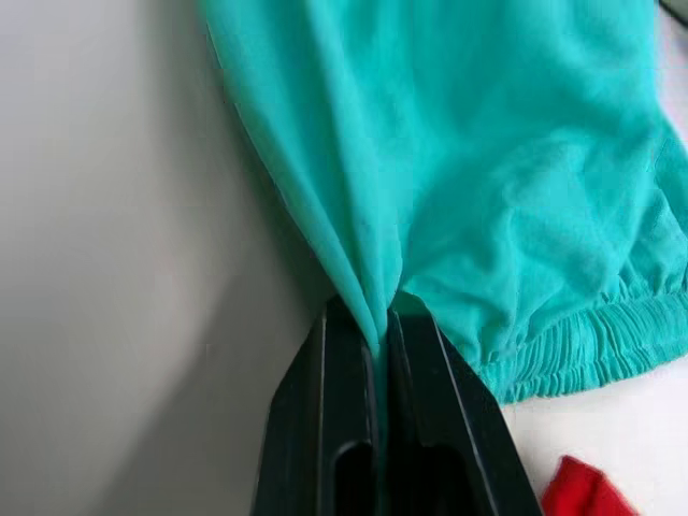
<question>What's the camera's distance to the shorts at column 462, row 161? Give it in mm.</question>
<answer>117 millimeters</answer>
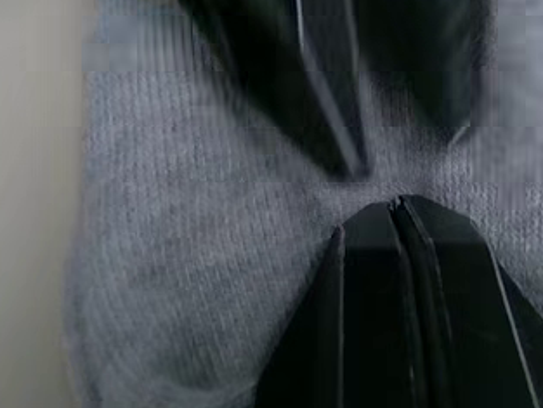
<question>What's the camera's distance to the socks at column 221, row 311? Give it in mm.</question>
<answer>86 millimeters</answer>
